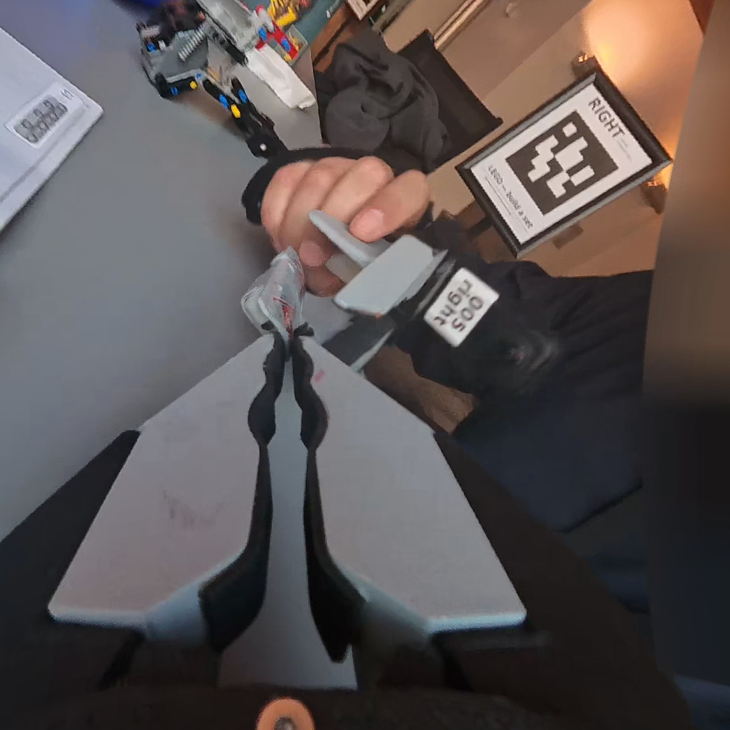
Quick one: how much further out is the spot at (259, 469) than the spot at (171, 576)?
Roughly 0.022 m.
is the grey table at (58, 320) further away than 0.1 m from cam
Yes
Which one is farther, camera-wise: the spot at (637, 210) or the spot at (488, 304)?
The spot at (637, 210), it's more distant.
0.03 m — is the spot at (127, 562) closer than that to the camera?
No
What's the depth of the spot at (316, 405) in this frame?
It's about 0.103 m away.
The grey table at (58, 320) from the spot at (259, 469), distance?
~0.141 m
